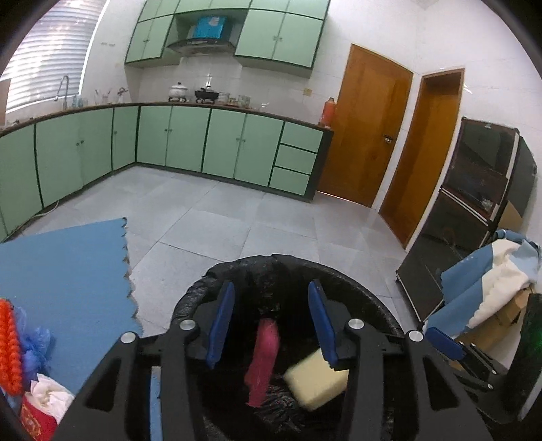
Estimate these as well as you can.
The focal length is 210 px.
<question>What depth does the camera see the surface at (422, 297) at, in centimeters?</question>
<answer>92.4 centimeters</answer>
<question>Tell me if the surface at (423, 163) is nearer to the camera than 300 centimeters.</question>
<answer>yes</answer>
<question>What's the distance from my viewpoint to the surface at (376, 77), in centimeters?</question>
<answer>170.3 centimeters</answer>
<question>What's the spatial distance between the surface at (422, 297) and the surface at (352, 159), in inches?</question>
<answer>71.9 inches</answer>
